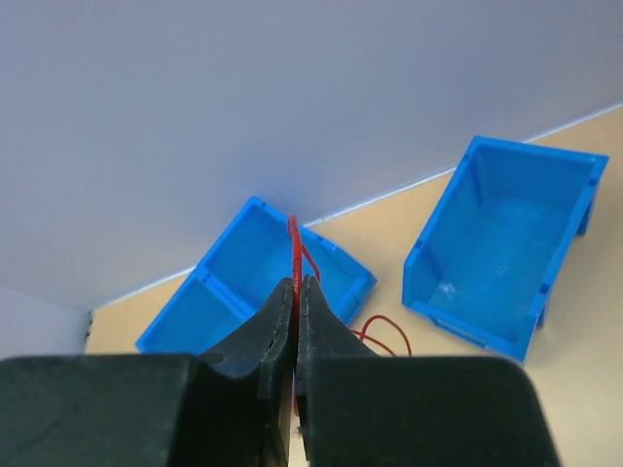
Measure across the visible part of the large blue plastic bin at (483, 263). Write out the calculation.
Actual size ≈ 14.8 cm
Edges: (438, 203), (561, 260)
Size in the image = √((561 - 438)² + (260 - 203)²) = 136 px
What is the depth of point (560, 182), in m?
0.473
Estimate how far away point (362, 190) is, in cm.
66.1
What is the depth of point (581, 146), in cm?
55.4
